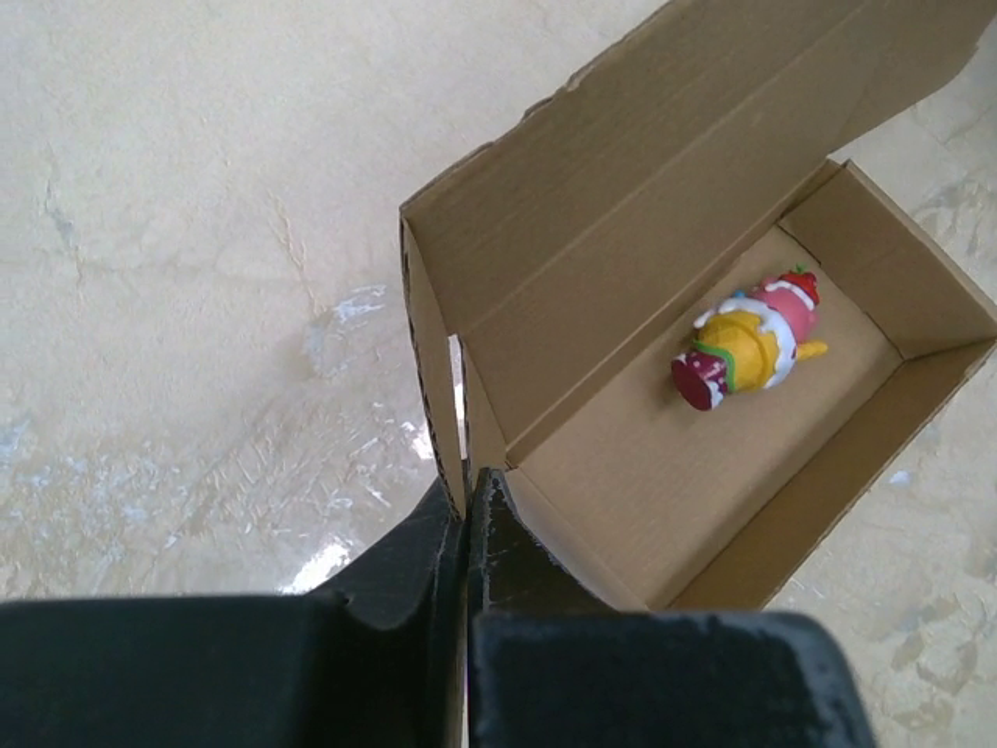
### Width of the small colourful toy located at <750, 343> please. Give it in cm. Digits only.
3.9

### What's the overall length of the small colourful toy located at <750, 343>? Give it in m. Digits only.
0.067

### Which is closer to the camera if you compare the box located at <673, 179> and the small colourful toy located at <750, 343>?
box

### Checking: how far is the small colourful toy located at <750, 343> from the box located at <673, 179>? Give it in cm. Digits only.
11.1

